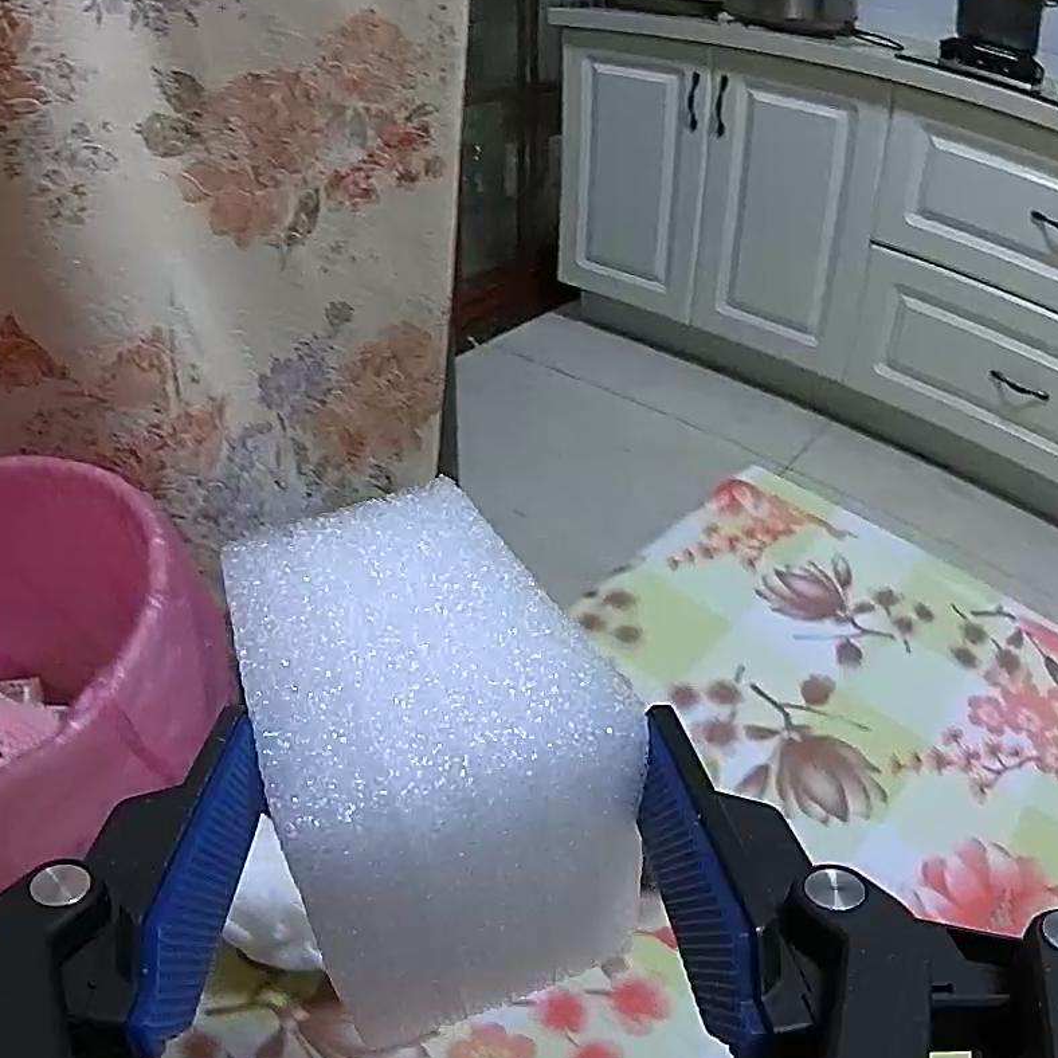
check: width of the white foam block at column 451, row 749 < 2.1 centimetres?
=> nope
